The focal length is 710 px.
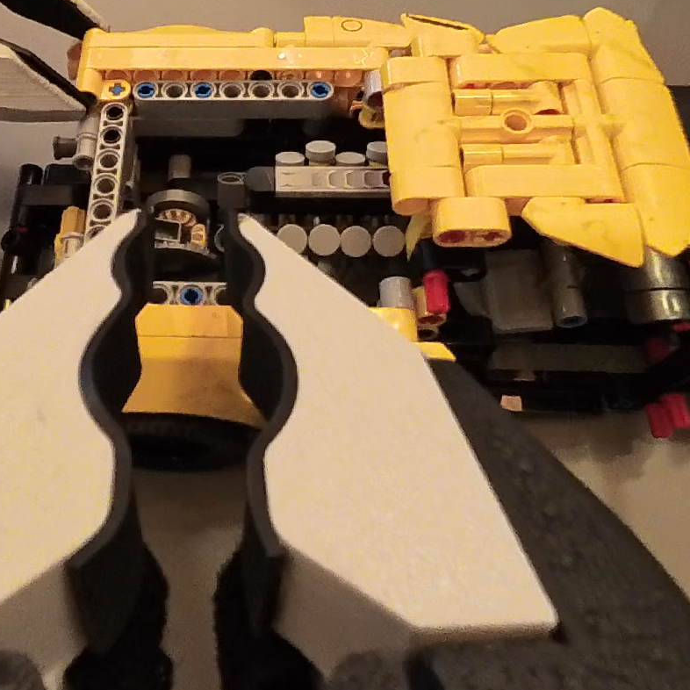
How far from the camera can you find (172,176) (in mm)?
191

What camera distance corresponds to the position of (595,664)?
69 mm

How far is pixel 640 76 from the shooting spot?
0.18 metres

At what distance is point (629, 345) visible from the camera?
0.638ft

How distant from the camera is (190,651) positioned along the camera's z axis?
178 millimetres

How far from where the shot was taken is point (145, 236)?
122mm
